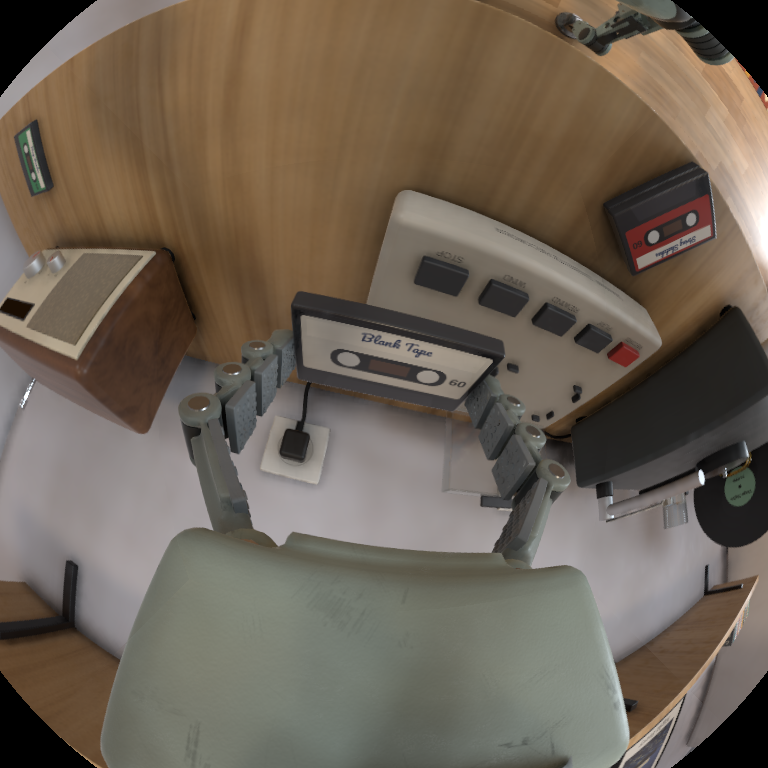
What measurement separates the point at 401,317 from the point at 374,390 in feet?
0.19

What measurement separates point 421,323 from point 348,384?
0.06m

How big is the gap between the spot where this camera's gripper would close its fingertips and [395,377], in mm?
6

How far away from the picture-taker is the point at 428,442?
17.29 inches

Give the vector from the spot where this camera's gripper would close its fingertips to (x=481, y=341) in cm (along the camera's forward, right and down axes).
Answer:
(-2.3, 4.3, -1.6)

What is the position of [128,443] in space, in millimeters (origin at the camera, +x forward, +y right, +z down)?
(316, -394, 92)

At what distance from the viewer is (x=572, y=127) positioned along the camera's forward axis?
10.2 cm

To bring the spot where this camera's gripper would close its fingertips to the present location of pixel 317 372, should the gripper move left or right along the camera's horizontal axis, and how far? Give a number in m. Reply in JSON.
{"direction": "left", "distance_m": 0.038}

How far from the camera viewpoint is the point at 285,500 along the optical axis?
0.35 metres

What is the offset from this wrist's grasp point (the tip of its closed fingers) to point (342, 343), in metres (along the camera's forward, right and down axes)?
(-0.017, -0.021, -0.015)

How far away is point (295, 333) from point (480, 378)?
0.09 metres

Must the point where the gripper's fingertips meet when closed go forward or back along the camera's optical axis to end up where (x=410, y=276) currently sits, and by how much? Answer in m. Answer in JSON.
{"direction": "forward", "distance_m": 0.025}

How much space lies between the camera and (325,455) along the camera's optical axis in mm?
393

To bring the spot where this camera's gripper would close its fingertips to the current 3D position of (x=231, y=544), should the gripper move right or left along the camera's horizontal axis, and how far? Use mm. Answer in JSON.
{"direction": "left", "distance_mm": 25}

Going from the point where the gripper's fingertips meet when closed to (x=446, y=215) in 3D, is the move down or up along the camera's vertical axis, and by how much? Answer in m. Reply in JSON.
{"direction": "up", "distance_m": 0.097}

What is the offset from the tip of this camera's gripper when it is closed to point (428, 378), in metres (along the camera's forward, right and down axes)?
(0.000, 0.022, 0.001)

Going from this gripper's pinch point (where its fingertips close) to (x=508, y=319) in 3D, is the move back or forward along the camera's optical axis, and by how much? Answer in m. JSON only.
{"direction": "forward", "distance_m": 0.042}

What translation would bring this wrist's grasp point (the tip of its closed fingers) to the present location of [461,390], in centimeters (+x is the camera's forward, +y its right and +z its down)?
(0.5, 4.1, 0.7)

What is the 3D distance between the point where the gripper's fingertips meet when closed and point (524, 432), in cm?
7.4

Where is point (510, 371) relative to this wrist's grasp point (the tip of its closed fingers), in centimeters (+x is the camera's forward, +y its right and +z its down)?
(8.0, 10.6, -0.7)
